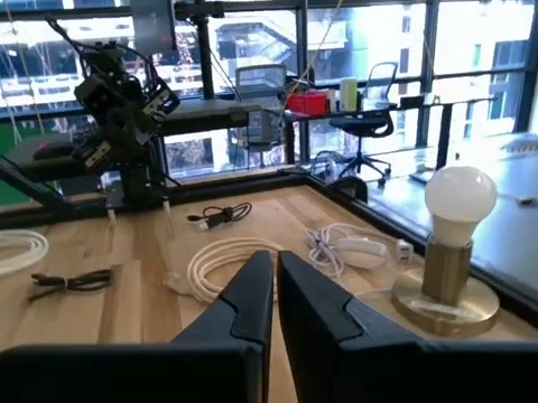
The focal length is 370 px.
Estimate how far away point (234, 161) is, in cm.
364.5
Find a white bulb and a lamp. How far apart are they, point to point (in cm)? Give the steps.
White bulb: at (462, 191), depth ~ 32.1 cm
Lamp: at (444, 300), depth ~ 36.2 cm
Difference in the image plane ~ 10.8 cm
Depth difference = 36.2 - 32.1 = 4.1 cm
Straight-line distance = sqrt(difference in the image plane**2 + depth difference**2) = sqrt(10.8**2 + 4.1**2) = 11.6 cm
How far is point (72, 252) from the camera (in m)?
0.583
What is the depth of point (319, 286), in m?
0.080
